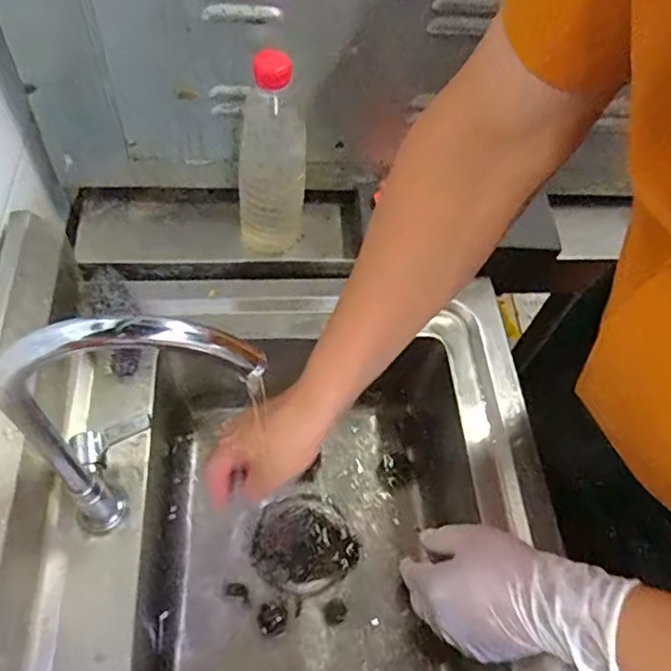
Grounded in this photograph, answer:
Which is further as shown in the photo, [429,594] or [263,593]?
[263,593]

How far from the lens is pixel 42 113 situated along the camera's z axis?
1.978 ft

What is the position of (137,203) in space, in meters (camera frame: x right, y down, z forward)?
(-0.232, -0.154, 0.716)

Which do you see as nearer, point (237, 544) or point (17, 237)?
point (17, 237)

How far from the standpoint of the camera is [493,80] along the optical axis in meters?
0.391

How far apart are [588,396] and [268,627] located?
42.4 centimetres

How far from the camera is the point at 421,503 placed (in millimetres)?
740

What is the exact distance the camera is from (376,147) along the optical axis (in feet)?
2.195

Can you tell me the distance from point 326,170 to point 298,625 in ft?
1.637

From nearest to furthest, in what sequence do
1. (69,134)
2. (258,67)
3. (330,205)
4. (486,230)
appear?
(486,230), (258,67), (69,134), (330,205)

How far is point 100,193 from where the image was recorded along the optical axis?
695 millimetres

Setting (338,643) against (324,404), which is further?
(338,643)

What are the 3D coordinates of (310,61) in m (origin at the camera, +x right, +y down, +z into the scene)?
(-0.024, -0.258, 0.576)

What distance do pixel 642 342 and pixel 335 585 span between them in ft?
1.497

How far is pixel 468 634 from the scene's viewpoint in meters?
0.446

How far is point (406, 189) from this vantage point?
0.447 m

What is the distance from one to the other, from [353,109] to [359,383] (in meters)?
0.304

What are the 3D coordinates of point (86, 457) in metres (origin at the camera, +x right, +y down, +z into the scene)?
(-0.212, 0.103, 0.520)

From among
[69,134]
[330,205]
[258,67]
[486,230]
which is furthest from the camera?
[330,205]

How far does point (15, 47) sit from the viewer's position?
0.547 metres

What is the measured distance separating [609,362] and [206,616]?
1.620 feet

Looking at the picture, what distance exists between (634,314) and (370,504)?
44.6cm

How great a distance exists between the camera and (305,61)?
575mm
